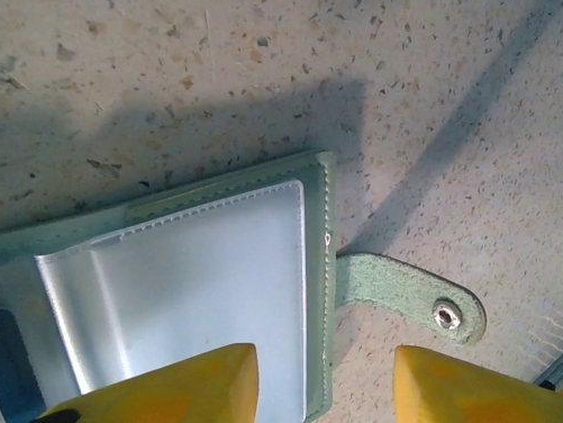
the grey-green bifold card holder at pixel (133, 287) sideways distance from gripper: left 4.2 cm
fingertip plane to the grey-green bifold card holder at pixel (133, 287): 0.8 cm
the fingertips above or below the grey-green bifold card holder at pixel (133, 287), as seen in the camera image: below
